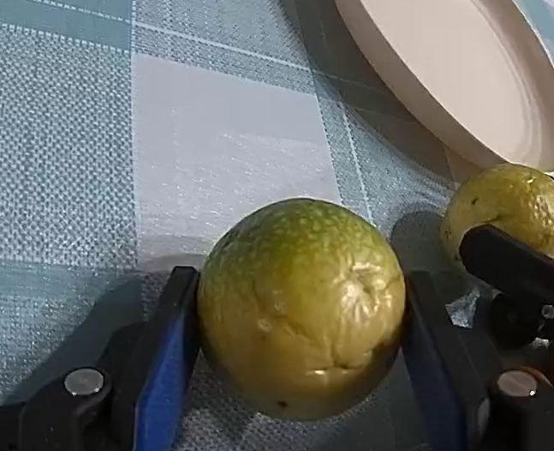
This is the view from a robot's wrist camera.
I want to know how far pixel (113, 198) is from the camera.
Maybe 13.8 centimetres.
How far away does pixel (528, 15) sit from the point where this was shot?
Somewhere near 42.0 centimetres.
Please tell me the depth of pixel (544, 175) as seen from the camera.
About 18.8 centimetres.
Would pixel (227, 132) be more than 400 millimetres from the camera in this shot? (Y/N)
N
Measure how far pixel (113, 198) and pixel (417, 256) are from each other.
That's roughly 11.6 centimetres.
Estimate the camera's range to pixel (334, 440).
About 14.8 centimetres from the camera.
